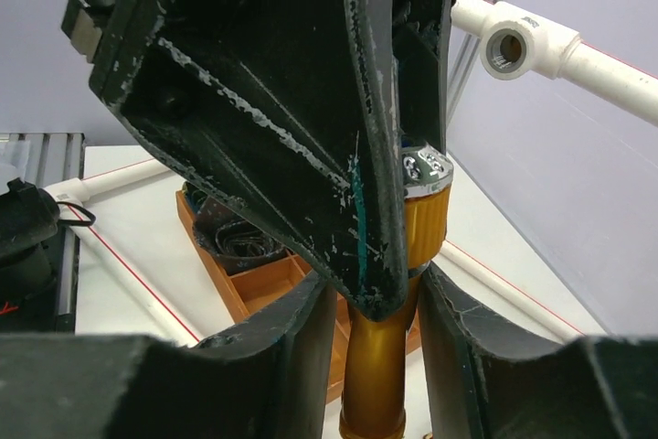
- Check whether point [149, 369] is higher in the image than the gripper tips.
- No.
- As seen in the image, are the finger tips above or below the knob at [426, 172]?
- In the image, the finger tips are below the knob at [426, 172].
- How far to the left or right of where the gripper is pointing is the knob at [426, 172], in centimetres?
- Roughly 1.3 cm to the right.
